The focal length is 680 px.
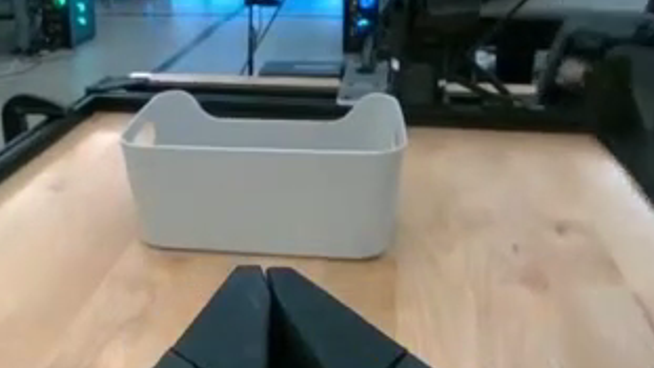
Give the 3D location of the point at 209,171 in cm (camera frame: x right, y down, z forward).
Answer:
(-7.9, -0.8, 44.9)

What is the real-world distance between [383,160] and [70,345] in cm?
22.3

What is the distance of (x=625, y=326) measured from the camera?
1.408 feet

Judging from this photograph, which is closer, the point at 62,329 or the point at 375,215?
the point at 62,329

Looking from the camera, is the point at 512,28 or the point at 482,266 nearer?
the point at 482,266

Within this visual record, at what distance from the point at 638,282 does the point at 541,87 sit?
0.499ft

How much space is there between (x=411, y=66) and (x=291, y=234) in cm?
33.9

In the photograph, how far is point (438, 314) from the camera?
43.1 centimetres

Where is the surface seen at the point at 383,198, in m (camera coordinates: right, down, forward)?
(0.034, 0.009, 0.460)

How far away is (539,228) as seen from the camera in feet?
1.767

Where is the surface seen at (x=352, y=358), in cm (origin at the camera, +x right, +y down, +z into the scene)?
(0.2, 1.9, 7.5)

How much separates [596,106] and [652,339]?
13.7cm

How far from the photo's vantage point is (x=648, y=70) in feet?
1.191

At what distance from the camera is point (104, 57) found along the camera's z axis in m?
4.086

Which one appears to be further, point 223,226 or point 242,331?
point 223,226

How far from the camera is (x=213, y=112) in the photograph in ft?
2.487

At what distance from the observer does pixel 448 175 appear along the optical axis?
2.052 feet

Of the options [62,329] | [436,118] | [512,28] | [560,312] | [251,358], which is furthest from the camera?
[512,28]

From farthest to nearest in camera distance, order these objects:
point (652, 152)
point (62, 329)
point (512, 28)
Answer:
point (512, 28)
point (62, 329)
point (652, 152)

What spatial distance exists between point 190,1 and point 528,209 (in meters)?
4.656

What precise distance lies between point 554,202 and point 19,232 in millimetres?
422

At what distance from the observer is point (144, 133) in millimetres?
502

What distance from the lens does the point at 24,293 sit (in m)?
0.421
